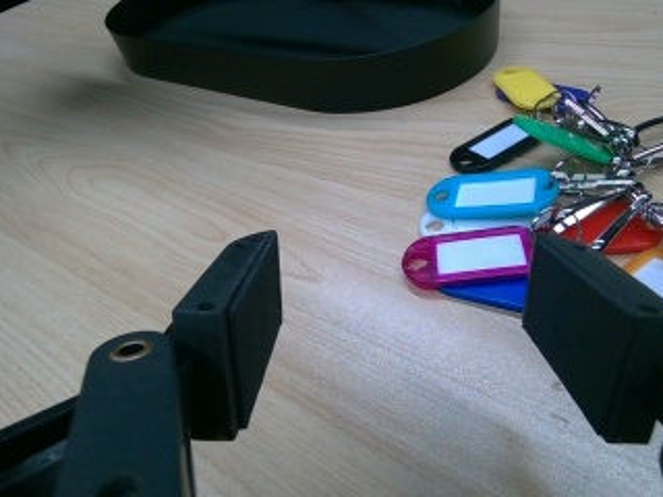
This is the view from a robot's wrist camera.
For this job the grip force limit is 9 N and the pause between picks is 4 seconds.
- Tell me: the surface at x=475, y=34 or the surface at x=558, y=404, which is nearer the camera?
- the surface at x=558, y=404
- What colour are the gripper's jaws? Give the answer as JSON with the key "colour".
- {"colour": "black"}
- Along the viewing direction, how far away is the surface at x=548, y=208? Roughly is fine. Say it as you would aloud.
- fifteen centimetres
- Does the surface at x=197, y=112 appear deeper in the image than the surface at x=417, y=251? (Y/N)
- Y
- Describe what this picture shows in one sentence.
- Two black gripper jaws are open above a light wood-grain surface, with a bunch of colourful plastic key tags on the right and a dark tray at the top.
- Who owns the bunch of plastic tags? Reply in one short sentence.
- I can't tell from the photo who owns them.
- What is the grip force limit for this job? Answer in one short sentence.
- The grip force limit is 9 N.
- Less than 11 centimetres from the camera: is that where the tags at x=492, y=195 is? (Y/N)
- N
